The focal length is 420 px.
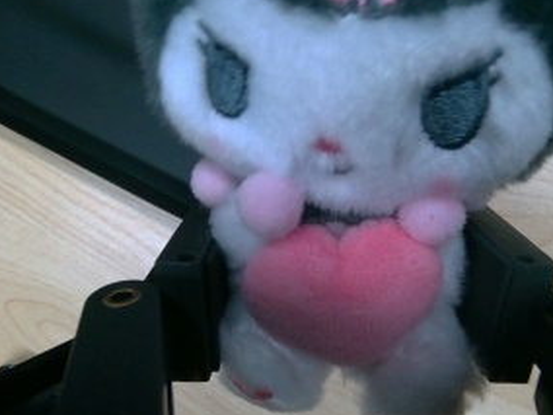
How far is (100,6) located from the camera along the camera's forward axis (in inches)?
8.56

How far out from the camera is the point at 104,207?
0.219 metres

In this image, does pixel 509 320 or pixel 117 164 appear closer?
pixel 509 320

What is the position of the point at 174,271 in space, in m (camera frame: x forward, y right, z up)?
(0.075, -0.018, -0.011)

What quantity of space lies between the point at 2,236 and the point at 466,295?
0.772ft

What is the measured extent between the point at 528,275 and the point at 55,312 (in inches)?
8.85

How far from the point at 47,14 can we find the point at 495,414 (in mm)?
291

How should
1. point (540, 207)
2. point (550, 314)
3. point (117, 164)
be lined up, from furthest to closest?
1. point (117, 164)
2. point (540, 207)
3. point (550, 314)

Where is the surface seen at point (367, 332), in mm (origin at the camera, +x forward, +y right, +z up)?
(72, 16, -21)

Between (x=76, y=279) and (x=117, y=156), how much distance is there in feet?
0.219

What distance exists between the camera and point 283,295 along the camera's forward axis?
0.074m

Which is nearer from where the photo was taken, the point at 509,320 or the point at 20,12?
the point at 509,320

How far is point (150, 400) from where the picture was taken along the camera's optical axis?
50 millimetres

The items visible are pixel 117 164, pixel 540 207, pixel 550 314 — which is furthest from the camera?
pixel 117 164

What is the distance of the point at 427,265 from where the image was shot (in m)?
0.071

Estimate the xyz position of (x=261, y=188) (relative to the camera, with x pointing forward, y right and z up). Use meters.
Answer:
(0.070, -0.002, 0.003)

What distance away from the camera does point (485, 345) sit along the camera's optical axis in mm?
76

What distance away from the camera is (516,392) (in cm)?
18.0

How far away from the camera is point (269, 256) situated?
7.5 centimetres

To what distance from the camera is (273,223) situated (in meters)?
0.071

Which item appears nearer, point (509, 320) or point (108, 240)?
point (509, 320)

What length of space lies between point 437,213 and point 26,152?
226 millimetres

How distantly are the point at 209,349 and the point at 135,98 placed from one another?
0.551 ft
